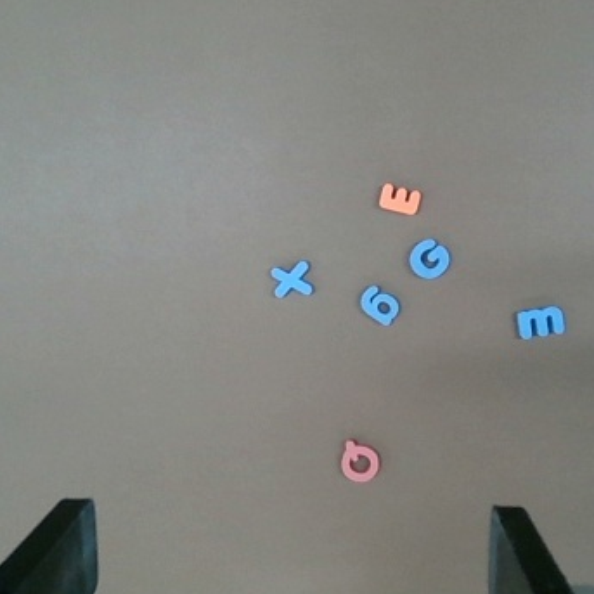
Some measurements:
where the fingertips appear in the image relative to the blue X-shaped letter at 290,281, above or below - Below.
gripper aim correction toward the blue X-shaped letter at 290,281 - 3 centimetres to the left, then 3 centimetres up.
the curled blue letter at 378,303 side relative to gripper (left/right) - Right.
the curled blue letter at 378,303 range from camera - 58 centimetres.
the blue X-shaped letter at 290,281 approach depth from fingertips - 42 centimetres.
